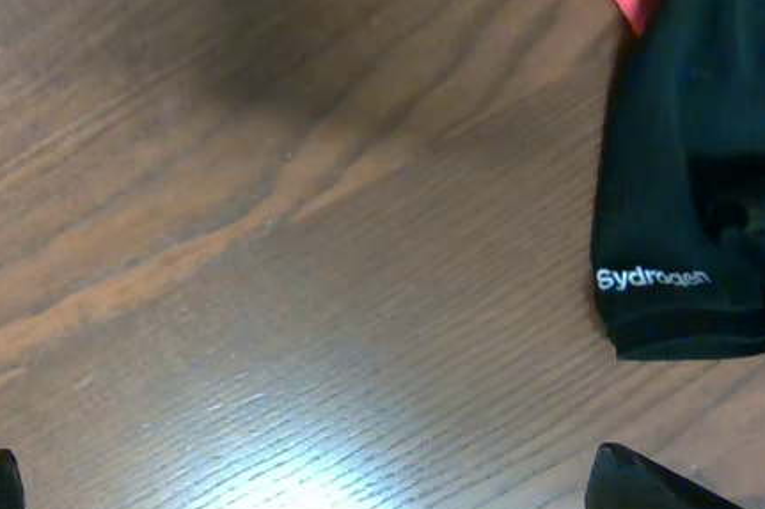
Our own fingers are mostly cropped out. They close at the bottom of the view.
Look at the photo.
lateral correction for the black garment seen at column 737, row 187 ... right
Cam view up-or-down from the gripper axis for the black garment seen at column 737, row 187 ... up
the black garment seen at column 737, row 187 camera distance (m) ... 0.230
